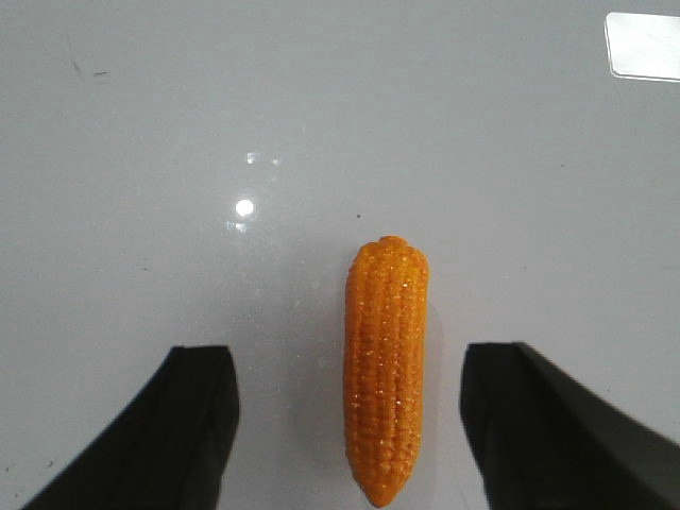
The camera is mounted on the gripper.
How far is the surface at <453, 335> from where the picture was taken?
(A) 6in
(B) 12in
B
What depth does the camera see the surface at <359, 222> at?
(A) 49in
(B) 14in
(C) 26in
(D) 7in
B
From the camera's viewpoint, is the surface at <166, 406> closer in than the surface at <496, 304>?
(A) No
(B) Yes
B
